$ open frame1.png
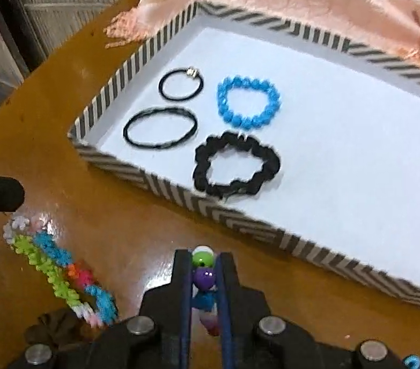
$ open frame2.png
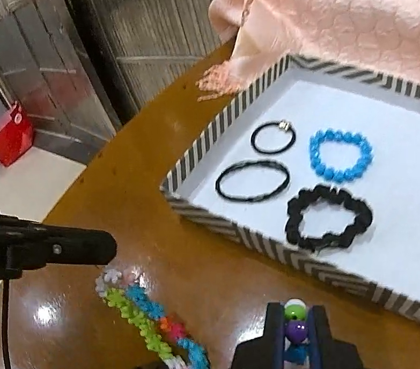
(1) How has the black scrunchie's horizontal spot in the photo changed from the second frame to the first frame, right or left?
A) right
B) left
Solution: B) left
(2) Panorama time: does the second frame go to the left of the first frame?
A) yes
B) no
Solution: A) yes
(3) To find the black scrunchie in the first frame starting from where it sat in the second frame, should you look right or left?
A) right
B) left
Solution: B) left
